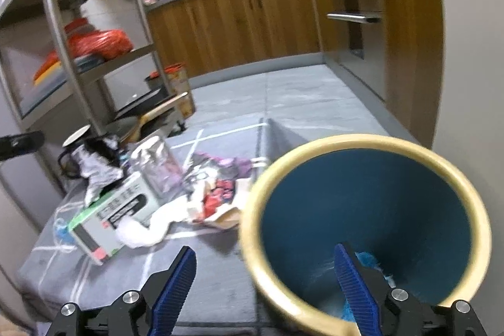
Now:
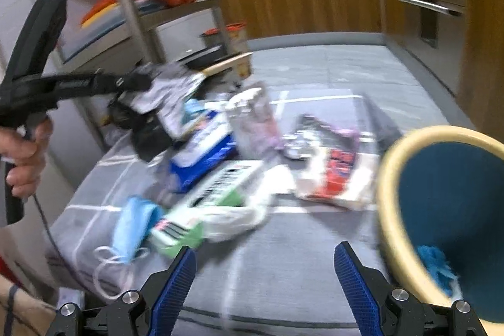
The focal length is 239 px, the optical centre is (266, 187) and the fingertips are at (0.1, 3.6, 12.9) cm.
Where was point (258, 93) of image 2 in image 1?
[156, 141]
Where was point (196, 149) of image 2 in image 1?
[117, 193]
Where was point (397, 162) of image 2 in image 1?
[267, 182]
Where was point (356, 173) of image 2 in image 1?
[235, 197]
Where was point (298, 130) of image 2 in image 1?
[194, 166]
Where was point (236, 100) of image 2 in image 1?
[139, 150]
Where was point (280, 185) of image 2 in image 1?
[178, 215]
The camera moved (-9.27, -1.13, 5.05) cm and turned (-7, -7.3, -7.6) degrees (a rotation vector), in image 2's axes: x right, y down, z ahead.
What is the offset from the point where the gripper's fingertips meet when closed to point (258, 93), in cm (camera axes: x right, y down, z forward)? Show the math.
Match in image 1: (156, 141)
Lens distortion: too large to triangulate
Depth ≈ 26.7 cm
Right of the camera ≈ -0.9 cm
Down from the camera ≈ -11.2 cm
From the fingertips = (right, down, depth) - fingertips = (-0.9, -11.2, 26.7) - (0.1, 3.6, 12.9) = (-1.0, -14.8, 13.8) cm
Between the fingers? no
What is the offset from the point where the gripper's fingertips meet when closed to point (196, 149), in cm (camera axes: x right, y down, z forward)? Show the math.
Match in image 1: (117, 193)
Lens distortion: too large to triangulate
Depth ≈ 27.7 cm
Right of the camera ≈ -8.5 cm
Down from the camera ≈ -4.6 cm
From the fingertips = (right, down, depth) - fingertips = (-8.5, -4.6, 27.7) - (0.1, 3.6, 12.9) = (-8.6, -8.2, 14.8) cm
Between the fingers? no
